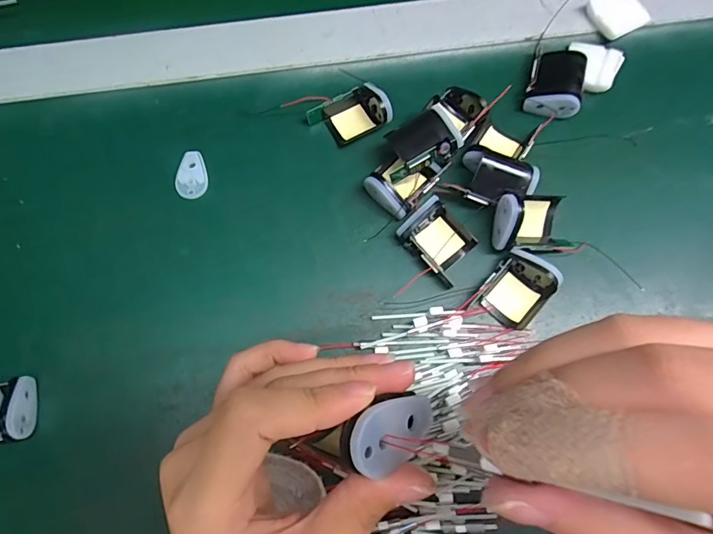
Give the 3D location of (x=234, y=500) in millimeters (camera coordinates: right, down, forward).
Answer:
(-35, 68, 126)

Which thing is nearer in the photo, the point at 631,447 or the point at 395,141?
the point at 631,447

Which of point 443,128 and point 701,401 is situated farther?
point 443,128

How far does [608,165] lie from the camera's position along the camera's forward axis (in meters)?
0.314

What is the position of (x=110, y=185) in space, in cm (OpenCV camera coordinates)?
(-17.5, -5.8, 30.3)

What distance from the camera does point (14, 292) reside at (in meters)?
0.278

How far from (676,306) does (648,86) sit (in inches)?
6.60

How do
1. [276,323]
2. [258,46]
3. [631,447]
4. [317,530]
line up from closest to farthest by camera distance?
[631,447] < [317,530] < [276,323] < [258,46]

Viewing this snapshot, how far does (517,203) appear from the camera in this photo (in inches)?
11.01

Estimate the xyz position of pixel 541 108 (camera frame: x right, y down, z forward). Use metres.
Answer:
(0.131, -0.113, 0.327)

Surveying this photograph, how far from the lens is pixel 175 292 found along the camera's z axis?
287mm

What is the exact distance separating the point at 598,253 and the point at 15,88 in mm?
435

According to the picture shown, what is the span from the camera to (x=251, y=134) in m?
0.322

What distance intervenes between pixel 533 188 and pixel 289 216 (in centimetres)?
16.2

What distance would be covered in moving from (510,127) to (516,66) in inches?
1.93

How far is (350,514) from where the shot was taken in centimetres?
14.1

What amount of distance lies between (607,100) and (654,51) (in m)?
0.058

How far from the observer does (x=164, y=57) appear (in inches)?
12.98

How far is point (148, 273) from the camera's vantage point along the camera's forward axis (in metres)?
0.290

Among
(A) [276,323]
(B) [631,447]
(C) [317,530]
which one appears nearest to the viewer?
(B) [631,447]

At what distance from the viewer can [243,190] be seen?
12.18 inches

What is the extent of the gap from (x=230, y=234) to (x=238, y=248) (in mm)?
12
